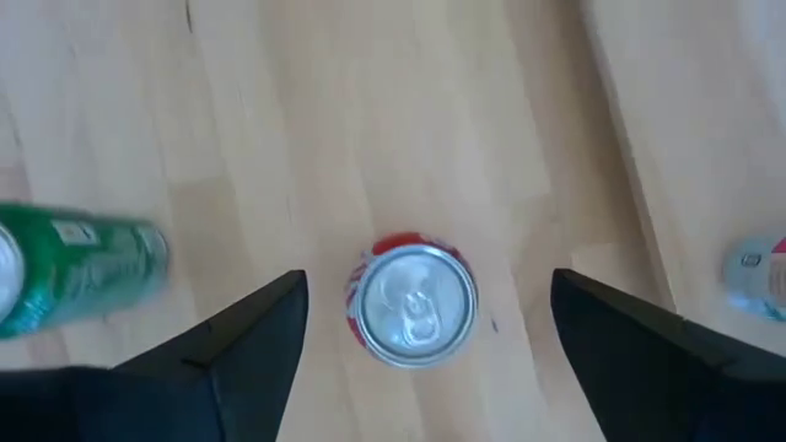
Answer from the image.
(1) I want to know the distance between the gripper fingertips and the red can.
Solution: roughly 2.6in
